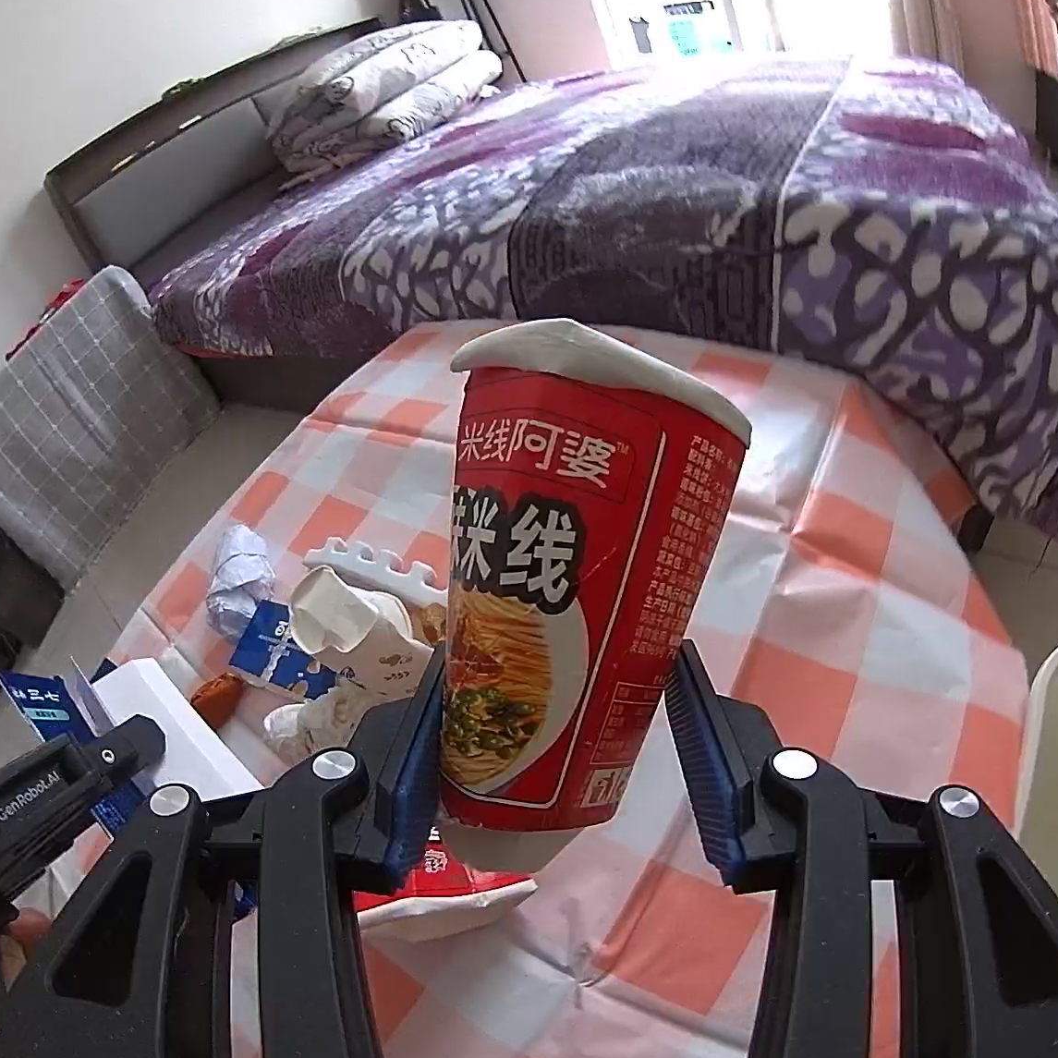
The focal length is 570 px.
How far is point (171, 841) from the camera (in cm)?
5.2
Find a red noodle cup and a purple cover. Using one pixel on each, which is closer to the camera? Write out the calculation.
Red noodle cup: at (596, 462), depth ≈ 8.5 cm
Purple cover: at (847, 216), depth ≈ 35.2 cm
Compare the depths: 8.5 < 35.2
Closer: red noodle cup
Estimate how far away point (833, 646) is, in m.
0.246
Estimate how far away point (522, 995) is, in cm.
17.9
